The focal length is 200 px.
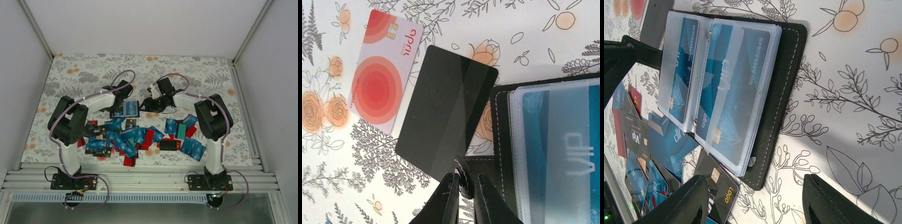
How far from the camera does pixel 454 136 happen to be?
0.443ft

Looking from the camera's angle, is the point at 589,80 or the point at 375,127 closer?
the point at 589,80

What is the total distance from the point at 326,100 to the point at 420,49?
113 millimetres

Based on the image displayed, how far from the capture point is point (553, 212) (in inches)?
3.85

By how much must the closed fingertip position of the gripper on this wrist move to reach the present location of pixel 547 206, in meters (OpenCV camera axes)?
(0.041, 0.013, 0.004)

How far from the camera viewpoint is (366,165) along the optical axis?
175mm

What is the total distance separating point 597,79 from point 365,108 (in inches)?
6.38

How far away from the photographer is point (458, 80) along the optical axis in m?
0.131

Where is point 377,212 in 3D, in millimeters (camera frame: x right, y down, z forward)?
(-62, 84, 172)

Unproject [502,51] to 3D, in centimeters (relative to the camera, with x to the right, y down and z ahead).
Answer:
(3.1, -3.6, 11.7)

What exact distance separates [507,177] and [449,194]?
4.9cm

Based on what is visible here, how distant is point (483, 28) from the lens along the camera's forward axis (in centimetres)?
12.2

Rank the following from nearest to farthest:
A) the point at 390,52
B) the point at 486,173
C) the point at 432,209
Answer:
the point at 432,209 → the point at 486,173 → the point at 390,52

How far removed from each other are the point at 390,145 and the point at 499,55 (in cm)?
10.6

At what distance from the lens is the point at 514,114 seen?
0.107 metres

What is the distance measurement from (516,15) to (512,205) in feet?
0.349

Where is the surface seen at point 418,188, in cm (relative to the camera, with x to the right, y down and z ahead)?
(-2.4, 5.6, 15.1)

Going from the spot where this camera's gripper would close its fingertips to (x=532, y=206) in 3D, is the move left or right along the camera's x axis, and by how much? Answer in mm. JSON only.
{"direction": "right", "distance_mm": 35}

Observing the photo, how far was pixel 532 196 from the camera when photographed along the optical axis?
0.336 feet

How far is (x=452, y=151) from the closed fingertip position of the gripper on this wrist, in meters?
0.042

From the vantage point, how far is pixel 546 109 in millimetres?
98

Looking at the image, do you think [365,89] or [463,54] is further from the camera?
[365,89]

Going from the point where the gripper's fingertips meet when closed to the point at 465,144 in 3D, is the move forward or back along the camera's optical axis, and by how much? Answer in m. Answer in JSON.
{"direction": "forward", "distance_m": 0.036}

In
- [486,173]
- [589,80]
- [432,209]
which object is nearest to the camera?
[432,209]

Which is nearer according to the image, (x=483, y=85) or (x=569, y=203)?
(x=569, y=203)

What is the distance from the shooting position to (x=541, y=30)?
10.7cm

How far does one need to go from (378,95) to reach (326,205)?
130mm
